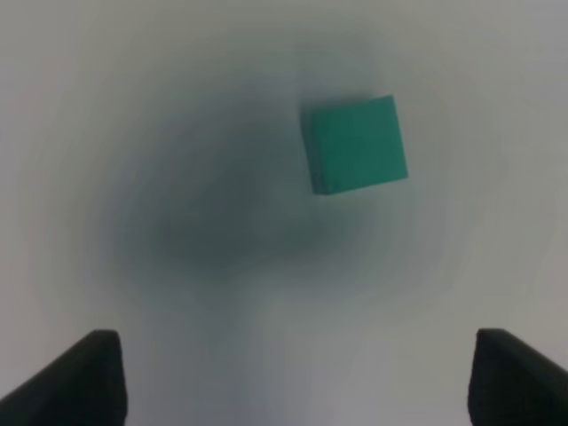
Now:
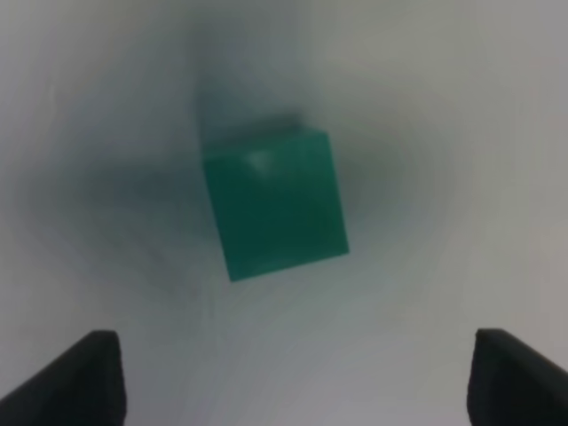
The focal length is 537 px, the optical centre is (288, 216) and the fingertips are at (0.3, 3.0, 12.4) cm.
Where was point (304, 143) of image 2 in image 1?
[378, 102]
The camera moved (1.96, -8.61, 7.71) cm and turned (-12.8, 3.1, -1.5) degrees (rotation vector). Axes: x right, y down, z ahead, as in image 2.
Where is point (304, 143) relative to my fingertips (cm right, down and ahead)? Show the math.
In image 1: (378, 102)
Lens distortion: small
With the camera's turn undone = (378, 102) rotated by (12.8, -3.1, 1.5) degrees = (359, -28)
Parallax in y = -28 - 143 = -171 px
Pixels from centre = -28 - 216 = -244 px
Depth = (focal length · move down - pixels from centre · move ahead) / parallax = (537 · (-8.61) - (-244) · 7.71) / (-171) = (-4623.57 - (-1881.24)) / (-171) = -2742.33 / (-171) = 16.0 cm
Right of the camera = (x - centre x) · depth / focal length = (304 - 288) · 16.0 / 537 = 0.5 cm
Down from the camera = (y - centre y) · depth / focal length = (143 - 216) · 16.0 / 537 = -2.2 cm
Offset = (right, down, depth) - fingertips = (0.5, -2.2, 16.0) - (0.3, 3.0, 12.4) = (0.2, -5.2, 3.6) cm
Would the fingertips close on that exact spot? no
